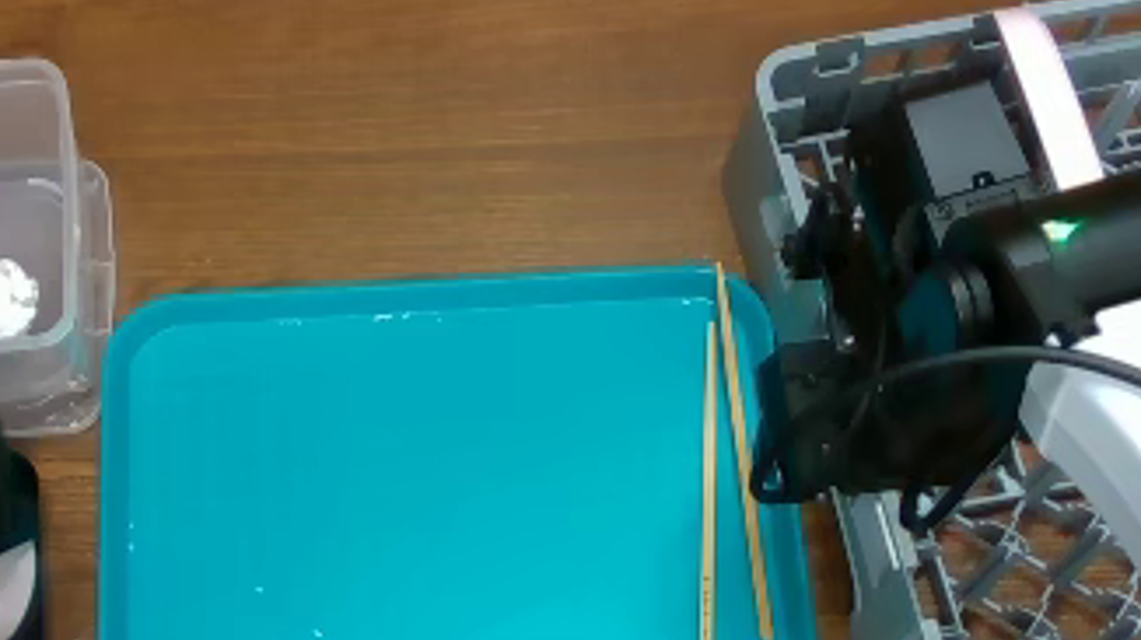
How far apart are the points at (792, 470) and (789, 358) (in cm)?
4.9
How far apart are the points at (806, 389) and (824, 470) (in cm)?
3.7
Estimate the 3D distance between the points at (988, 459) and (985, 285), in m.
0.189
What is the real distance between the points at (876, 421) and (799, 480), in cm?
4.3
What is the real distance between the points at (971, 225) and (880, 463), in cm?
17.4
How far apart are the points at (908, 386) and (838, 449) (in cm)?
4.9
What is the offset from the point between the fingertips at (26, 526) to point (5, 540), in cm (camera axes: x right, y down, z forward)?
1.1, 0.5, -7.7
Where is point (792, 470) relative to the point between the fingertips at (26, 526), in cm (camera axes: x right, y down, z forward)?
36.9, -2.7, -12.6
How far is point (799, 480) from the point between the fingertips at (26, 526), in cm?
39.4
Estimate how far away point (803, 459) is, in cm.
68.7
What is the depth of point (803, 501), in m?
0.712
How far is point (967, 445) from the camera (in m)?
0.705
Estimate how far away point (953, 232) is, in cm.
55.4
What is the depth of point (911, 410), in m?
0.652
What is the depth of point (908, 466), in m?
0.696
